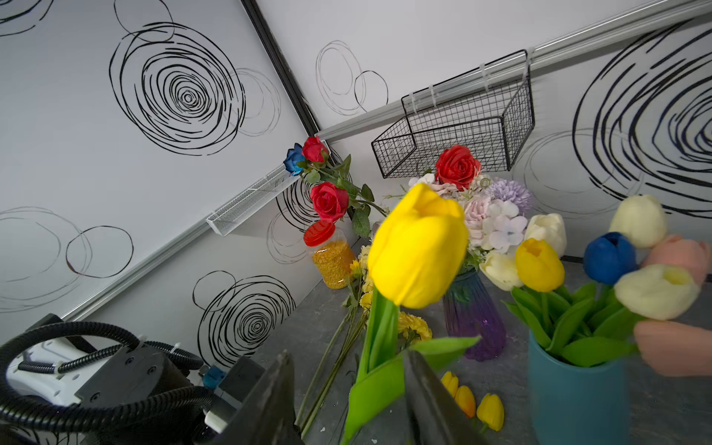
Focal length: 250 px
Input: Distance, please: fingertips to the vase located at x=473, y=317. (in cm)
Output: 42.2 centimetres
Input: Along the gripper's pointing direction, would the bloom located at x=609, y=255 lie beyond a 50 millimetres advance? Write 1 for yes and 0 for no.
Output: 1
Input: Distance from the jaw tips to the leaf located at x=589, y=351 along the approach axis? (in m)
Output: 0.093 metres
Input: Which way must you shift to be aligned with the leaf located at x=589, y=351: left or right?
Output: Right
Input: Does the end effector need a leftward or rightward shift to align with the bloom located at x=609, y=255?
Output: Right
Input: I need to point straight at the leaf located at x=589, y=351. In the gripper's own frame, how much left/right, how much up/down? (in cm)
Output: Right by 21.9 centimetres, down by 11.2 centimetres
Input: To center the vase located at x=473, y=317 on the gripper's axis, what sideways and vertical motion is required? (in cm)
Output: Right by 21.8 centimetres, down by 25.0 centimetres
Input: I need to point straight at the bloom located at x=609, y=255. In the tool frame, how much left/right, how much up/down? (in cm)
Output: Right by 21.7 centimetres, down by 2.9 centimetres
